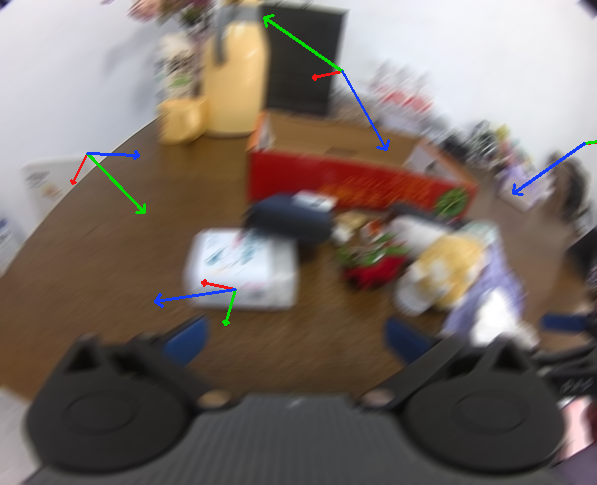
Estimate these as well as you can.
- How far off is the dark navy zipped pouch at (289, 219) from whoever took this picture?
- 8.4 inches
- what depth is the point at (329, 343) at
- 8.4 inches
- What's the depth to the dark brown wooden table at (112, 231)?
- 10.8 inches
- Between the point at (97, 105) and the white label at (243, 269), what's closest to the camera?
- The white label at (243, 269)
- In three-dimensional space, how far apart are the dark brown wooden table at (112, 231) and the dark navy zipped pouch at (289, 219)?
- 8.6 inches
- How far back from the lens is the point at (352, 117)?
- 25.5 inches
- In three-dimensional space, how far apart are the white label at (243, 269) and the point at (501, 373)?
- 6.9 inches
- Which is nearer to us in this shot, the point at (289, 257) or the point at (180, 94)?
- The point at (289, 257)
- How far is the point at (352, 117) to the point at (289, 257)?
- 22.5 inches
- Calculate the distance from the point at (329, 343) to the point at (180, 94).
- 24.8 inches
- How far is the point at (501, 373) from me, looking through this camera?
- 2.2 inches
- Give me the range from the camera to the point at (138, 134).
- 20.8 inches
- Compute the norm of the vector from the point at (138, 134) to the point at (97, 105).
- 15.3 inches
